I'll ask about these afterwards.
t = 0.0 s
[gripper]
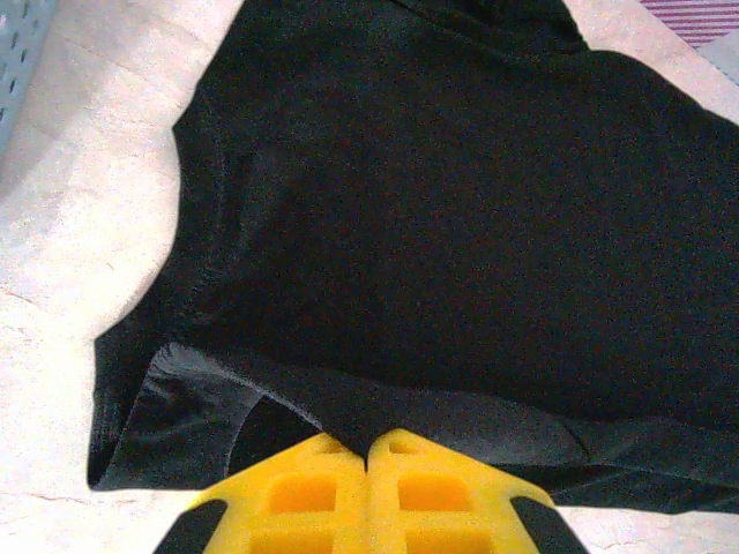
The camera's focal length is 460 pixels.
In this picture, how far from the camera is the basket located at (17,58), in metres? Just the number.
0.204
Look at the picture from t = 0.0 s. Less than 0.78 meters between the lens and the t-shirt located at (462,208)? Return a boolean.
True
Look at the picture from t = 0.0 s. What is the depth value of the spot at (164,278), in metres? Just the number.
0.251
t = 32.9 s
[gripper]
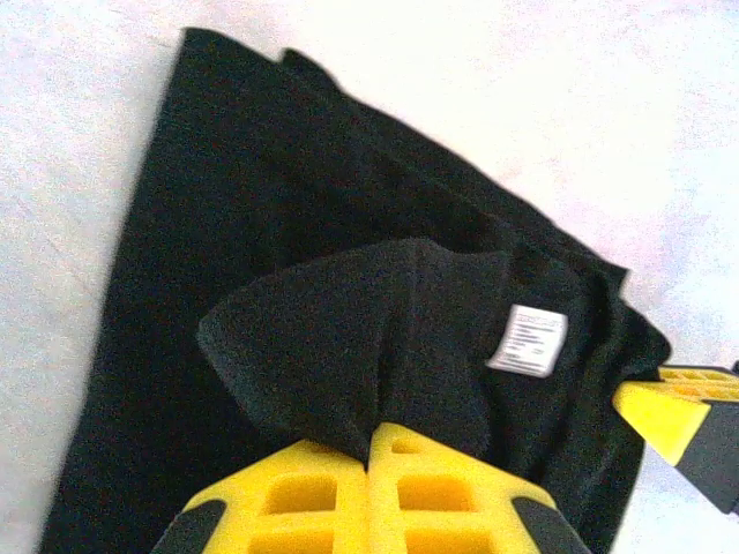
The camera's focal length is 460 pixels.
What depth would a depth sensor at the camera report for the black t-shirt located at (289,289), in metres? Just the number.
0.091
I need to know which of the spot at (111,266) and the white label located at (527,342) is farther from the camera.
white label located at (527,342)
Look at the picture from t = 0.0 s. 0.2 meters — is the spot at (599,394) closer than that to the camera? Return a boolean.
False
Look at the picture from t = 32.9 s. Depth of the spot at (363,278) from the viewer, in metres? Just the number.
0.096
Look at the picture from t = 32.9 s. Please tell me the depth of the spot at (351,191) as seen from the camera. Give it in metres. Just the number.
0.134
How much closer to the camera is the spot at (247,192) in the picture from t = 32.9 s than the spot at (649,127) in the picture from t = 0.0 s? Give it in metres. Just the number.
0.278
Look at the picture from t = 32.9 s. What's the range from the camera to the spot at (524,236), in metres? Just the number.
0.196
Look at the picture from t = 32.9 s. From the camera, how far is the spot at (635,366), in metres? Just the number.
0.236
